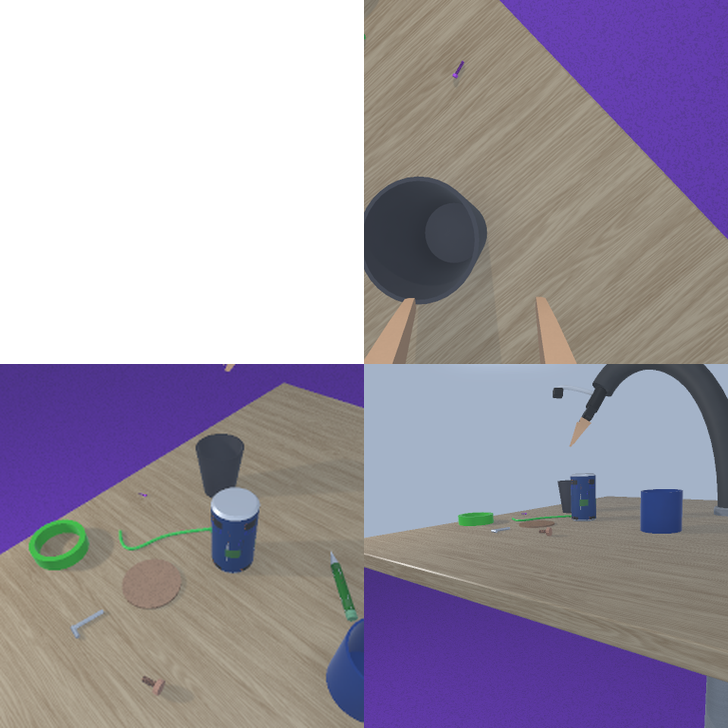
Find the distance between the bolt @ [458, 70] and the camera. Round it. Write numbers in words. Answer: Thirty-six centimetres.
At what distance from the camera does the cup @ [420, 240] appear? Round it. Write numbers in words. Answer: Thirty-four centimetres.
How far is the surface at [439, 49] from me, looking through this camera? Round it. Write numbers in words. Answer: Thirty-six centimetres.
Which one is farther, camera-wise: the surface at [700, 14] or the surface at [623, 345]? Answer: The surface at [700, 14].
Depth reading at the surface at [373, 172]? Round it. Write numbers in words. Answer: Thirty-six centimetres.
Estimate how far the bolt @ [458, 70] lies from the cup @ [420, 240] in the physical scene. Round it. Write numbers in words. Answer: Sixteen centimetres.
